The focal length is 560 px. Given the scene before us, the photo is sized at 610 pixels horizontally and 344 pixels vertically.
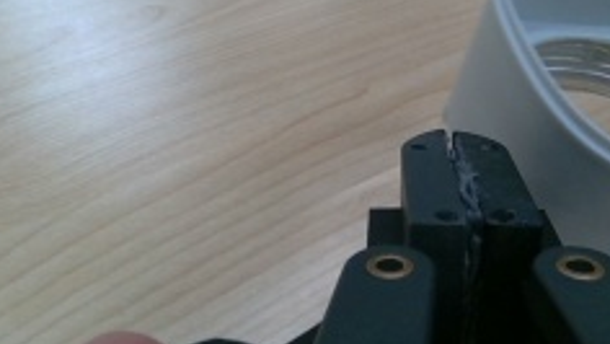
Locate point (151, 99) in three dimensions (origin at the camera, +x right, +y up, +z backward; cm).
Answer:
(-5.9, 2.8, -23.2)

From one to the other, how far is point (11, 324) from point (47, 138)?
0.237 feet

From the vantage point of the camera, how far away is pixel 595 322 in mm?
58

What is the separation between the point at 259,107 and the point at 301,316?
9.5 centimetres

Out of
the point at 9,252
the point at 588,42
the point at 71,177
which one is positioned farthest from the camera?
the point at 71,177

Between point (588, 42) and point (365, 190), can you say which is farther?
point (365, 190)

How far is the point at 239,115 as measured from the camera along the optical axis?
23.0cm

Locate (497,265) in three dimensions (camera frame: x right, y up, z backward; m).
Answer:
(0.027, -0.013, -0.076)

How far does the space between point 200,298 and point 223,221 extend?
0.029 metres

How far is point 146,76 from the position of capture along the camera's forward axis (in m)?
0.241

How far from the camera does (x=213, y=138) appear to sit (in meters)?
0.220

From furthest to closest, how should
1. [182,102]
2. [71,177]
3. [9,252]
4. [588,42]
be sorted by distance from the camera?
[182,102]
[71,177]
[9,252]
[588,42]

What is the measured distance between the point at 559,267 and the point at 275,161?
0.504 ft

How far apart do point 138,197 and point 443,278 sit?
0.143 metres

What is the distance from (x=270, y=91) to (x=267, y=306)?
100 mm

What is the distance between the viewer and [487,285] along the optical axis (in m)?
0.078

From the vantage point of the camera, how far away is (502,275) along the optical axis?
3.01 inches

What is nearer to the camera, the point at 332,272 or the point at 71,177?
the point at 332,272

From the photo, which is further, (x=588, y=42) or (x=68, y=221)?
(x=68, y=221)

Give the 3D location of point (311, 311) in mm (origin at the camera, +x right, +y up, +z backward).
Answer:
(3, -43, -173)

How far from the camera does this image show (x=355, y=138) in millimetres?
225

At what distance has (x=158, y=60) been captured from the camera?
0.249 meters

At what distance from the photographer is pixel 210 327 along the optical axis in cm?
16.8
